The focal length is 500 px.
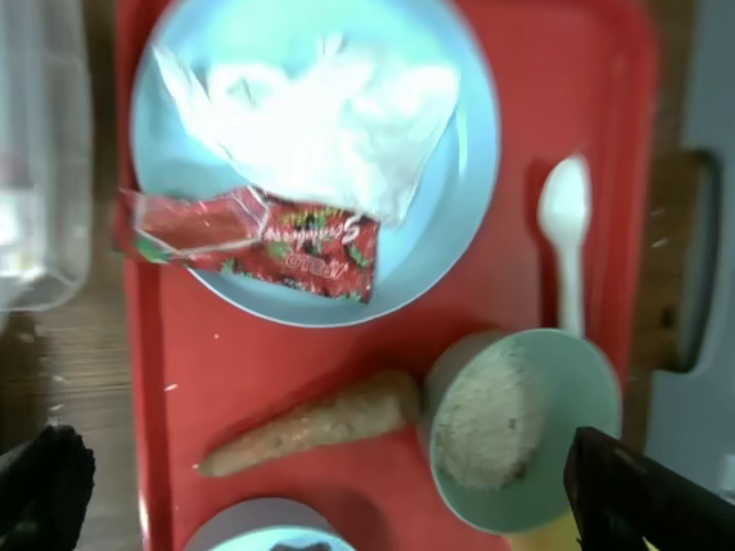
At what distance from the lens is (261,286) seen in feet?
0.843

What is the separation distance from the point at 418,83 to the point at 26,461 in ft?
0.820

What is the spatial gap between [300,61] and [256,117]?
0.037 meters

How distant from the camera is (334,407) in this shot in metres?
0.262

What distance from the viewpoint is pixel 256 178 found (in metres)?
0.249

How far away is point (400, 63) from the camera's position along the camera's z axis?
0.265 metres

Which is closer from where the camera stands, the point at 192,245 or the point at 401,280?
the point at 192,245

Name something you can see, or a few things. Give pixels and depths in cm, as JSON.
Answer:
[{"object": "white spoon", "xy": [565, 230], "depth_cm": 30.9}, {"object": "red-and-white wrapper", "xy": [267, 242], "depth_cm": 24.3}, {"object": "pale blue plate", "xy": [450, 199], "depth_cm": 28.3}, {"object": "carrot-like stick", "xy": [313, 429], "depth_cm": 25.9}]

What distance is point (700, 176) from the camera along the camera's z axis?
34.3 cm

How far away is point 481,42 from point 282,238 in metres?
0.158

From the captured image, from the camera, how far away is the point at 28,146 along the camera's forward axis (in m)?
0.215

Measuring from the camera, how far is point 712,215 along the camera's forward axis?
33.8 centimetres

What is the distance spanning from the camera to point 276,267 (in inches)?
9.74

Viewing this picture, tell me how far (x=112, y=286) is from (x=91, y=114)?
8.4cm

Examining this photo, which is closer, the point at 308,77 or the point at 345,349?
the point at 308,77

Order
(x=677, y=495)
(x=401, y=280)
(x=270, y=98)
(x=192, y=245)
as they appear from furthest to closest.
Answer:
(x=401, y=280), (x=270, y=98), (x=192, y=245), (x=677, y=495)

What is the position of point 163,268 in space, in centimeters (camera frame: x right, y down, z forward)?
(-10.5, -0.3, 24.7)

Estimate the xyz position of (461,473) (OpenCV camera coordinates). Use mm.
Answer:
(56, 118, 301)
